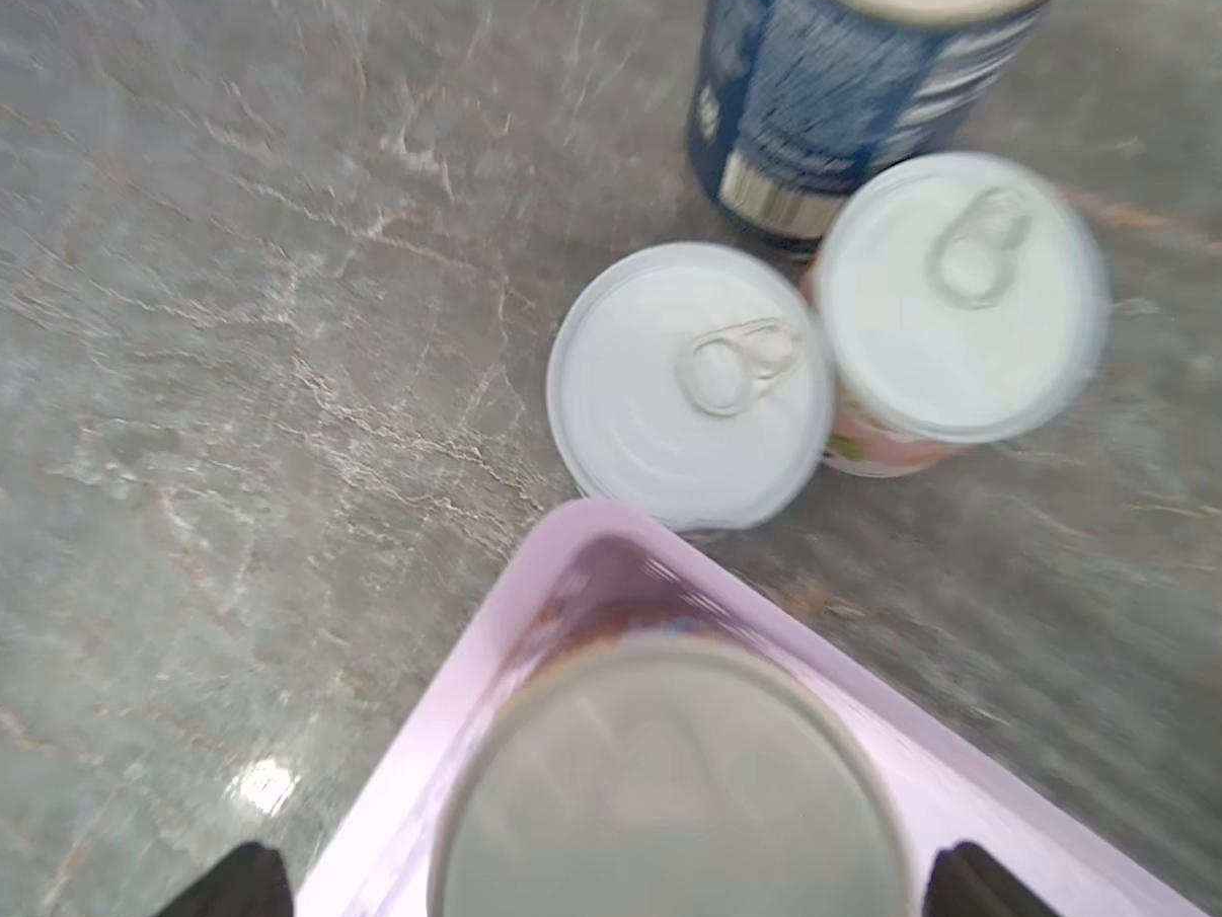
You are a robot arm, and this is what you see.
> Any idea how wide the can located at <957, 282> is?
7.4 cm
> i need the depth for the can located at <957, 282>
17.5 cm
